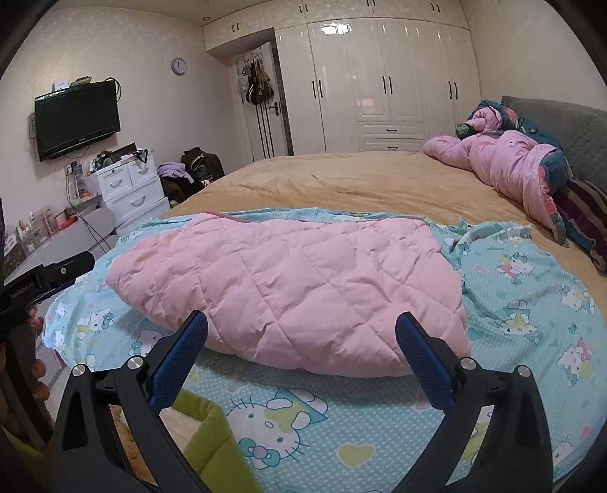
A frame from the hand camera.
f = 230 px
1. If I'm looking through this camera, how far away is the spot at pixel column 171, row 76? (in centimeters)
170.8 centimeters.
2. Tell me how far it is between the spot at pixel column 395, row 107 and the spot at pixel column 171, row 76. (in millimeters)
2509 millimeters.
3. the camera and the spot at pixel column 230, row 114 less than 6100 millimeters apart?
Yes.
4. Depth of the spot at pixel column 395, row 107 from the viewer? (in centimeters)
208.4 centimeters.
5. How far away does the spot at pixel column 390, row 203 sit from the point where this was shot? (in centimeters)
68.7 centimeters.
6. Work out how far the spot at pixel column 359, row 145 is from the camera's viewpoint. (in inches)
95.9 inches.
